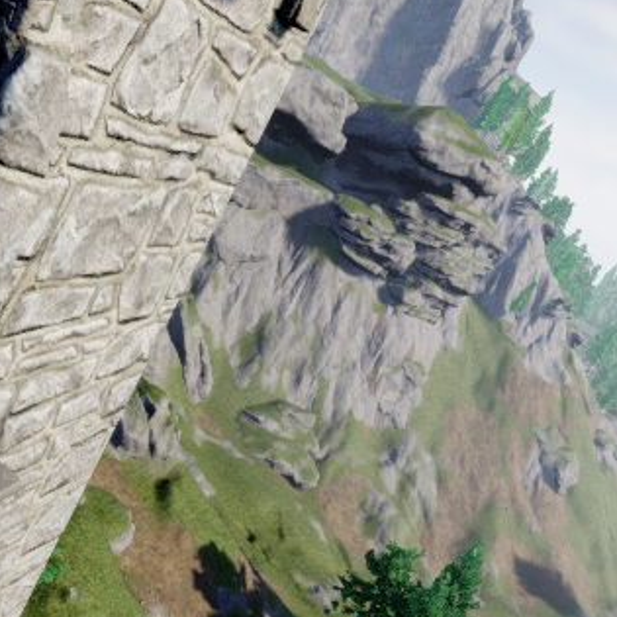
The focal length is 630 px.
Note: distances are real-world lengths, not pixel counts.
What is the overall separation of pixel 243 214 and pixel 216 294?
35.7 ft

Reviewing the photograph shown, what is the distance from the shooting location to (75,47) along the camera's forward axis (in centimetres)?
312

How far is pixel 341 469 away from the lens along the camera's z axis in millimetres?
79011

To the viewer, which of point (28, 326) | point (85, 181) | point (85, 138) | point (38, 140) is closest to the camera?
point (38, 140)

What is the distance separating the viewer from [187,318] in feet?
223

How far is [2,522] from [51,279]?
111 inches

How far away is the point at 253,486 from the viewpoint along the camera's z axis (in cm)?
6387

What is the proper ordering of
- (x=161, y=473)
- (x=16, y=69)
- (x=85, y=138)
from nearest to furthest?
1. (x=16, y=69)
2. (x=85, y=138)
3. (x=161, y=473)

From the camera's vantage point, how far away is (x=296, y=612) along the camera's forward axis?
5078cm

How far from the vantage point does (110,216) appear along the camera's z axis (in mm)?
4319

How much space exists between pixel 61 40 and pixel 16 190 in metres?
0.79

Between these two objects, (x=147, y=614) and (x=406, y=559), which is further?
(x=406, y=559)

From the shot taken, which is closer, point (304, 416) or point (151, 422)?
point (151, 422)

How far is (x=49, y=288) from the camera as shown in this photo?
4165mm

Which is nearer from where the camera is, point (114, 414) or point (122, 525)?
point (114, 414)

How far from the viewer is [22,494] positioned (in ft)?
18.5

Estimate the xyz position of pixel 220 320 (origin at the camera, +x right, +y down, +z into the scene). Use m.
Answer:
(-11.46, 1.32, 77.50)

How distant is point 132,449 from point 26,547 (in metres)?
39.0

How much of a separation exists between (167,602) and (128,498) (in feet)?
22.6

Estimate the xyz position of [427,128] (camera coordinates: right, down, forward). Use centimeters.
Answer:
(1455, -2299, 8012)

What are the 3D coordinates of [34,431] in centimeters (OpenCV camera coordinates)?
(-235, 104, 515)

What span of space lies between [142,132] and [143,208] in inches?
29.0

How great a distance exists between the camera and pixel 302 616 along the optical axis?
168 ft
